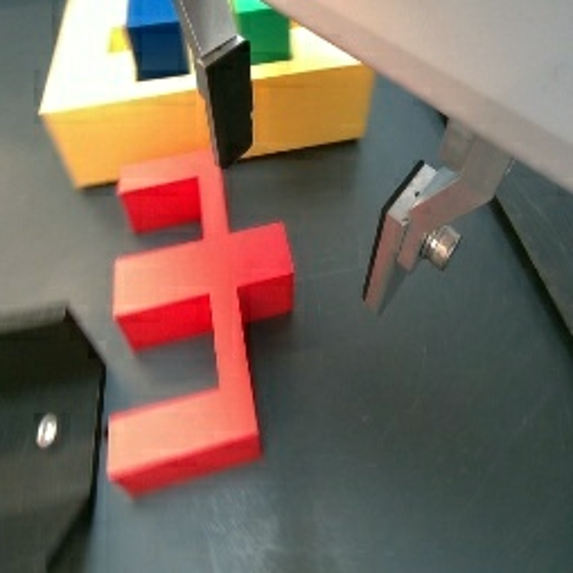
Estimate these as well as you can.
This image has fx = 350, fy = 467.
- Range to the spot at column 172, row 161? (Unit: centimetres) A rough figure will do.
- The camera is 24 cm from the spot at column 172, row 161.
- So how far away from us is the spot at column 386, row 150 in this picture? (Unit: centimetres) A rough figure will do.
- Looks like 29 cm.
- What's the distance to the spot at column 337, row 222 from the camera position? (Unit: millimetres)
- Its depth is about 257 mm.
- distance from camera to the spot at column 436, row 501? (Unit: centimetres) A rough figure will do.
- 18 cm from the camera.
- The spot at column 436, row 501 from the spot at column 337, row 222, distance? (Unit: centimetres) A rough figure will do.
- Close to 15 cm.
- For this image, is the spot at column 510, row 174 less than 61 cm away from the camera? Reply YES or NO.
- YES
